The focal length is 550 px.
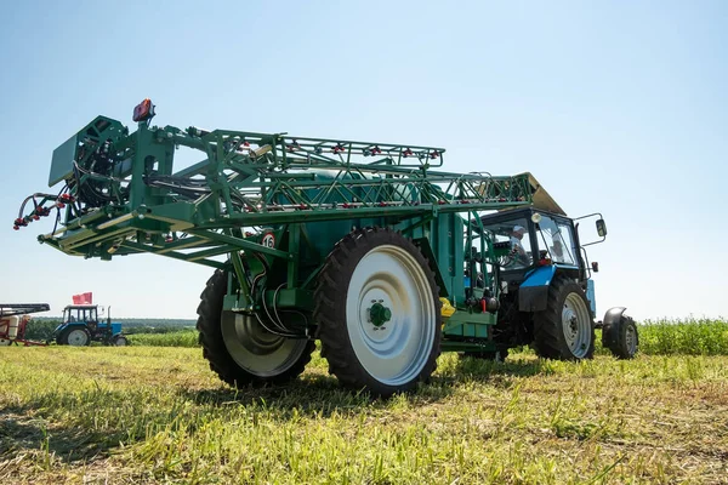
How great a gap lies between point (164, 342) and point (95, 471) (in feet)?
97.9

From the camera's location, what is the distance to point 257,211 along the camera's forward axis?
469 cm

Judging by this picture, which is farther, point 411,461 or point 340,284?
point 340,284

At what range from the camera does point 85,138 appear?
15.8ft

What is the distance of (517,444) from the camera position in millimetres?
2873

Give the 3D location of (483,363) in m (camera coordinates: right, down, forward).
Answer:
(1.72, 1.73, 7.95)

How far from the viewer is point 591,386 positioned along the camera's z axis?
17.8 feet

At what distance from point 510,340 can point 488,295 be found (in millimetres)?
1238

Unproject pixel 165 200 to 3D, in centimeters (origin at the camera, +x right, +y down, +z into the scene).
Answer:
(-170, -36, 475)

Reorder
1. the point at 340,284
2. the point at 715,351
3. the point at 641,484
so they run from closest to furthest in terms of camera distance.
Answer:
the point at 641,484
the point at 340,284
the point at 715,351

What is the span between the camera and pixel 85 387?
535 centimetres

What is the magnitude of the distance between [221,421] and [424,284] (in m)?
3.08

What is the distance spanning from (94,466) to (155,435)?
0.31 m

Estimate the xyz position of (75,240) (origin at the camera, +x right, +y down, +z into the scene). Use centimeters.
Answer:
(-260, -2, 499)

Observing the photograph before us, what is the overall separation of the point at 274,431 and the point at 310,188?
2.77m

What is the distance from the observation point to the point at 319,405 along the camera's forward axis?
4457 millimetres

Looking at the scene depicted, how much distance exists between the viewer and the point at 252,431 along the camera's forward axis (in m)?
3.03

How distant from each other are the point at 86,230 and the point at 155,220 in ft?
2.53

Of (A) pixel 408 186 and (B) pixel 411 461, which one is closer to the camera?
(B) pixel 411 461

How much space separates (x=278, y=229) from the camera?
584 cm

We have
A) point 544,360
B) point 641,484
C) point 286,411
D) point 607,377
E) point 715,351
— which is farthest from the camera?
point 715,351

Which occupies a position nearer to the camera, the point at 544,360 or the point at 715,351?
the point at 544,360

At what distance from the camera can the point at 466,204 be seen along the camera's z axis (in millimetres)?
6875
